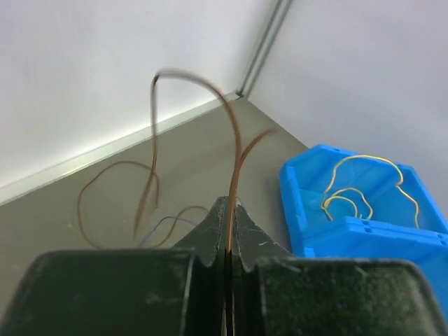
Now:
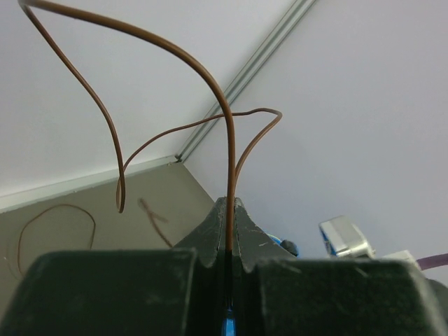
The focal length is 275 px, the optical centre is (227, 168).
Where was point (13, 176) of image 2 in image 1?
[59, 138]
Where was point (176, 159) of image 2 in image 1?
[237, 96]
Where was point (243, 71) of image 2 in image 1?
out of view
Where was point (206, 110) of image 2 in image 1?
[260, 23]
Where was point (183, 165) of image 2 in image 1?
[247, 101]
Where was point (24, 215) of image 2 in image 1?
[81, 178]
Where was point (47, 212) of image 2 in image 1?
[104, 172]
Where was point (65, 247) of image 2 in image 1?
[128, 206]
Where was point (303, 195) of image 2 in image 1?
[411, 102]
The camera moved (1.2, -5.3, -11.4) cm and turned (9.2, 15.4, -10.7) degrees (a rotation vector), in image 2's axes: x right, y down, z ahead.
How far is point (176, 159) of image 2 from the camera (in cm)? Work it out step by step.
Same point in image 1: (237, 96)
Lens distortion: small
Without the rotation = (237, 96) rotated by (-9.2, -15.4, 10.7) degrees = (172, 137)
Parallax in y = 137 − 159 = -22 px
Pixels from centre = 137 − 168 = -31 px
Depth = (focal length × move down − pixels from centre × move ahead) / parallax = (275 × (-5.3) − (-31) × (-11.4)) / (-22) = (-1457.5 − 353.4) / (-22) = -1810.9 / (-22) = 82.3 cm
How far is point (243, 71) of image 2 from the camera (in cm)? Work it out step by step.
Same point in image 1: out of view, so can't triangulate
Depth by eye ≈ 70.8 cm
